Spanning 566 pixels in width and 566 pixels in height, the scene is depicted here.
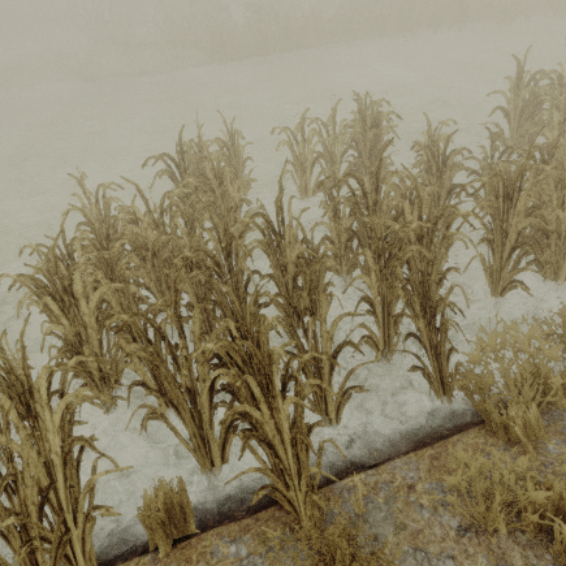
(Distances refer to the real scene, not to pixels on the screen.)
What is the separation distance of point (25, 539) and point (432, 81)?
15627mm

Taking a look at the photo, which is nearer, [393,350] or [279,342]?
[393,350]

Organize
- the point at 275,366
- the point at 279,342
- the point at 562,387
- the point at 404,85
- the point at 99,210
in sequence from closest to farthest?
1. the point at 275,366
2. the point at 562,387
3. the point at 279,342
4. the point at 99,210
5. the point at 404,85

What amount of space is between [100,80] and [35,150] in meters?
13.3

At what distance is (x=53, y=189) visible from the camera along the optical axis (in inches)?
410

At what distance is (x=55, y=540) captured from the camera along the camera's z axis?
2.91 meters

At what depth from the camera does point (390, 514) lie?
122 inches

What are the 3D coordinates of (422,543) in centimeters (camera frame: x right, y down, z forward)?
(87, 162, 292)

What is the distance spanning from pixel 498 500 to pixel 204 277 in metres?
2.87

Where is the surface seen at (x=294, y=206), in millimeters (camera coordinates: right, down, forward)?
(202, -1503, 7900)

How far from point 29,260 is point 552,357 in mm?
8055

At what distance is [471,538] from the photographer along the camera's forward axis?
292cm

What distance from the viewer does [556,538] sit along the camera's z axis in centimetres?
268

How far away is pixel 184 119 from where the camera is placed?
563 inches

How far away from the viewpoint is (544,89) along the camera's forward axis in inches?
281

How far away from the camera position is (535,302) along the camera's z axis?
5.08 m

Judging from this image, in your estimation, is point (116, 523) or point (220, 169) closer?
point (116, 523)

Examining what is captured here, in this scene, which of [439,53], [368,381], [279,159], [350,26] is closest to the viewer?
[368,381]

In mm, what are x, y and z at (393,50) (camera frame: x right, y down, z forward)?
(5299, -11288, 19365)

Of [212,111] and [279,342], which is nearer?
[279,342]

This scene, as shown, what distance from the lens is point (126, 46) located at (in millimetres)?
23524

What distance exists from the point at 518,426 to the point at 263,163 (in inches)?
316

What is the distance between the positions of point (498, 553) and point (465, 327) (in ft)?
8.16
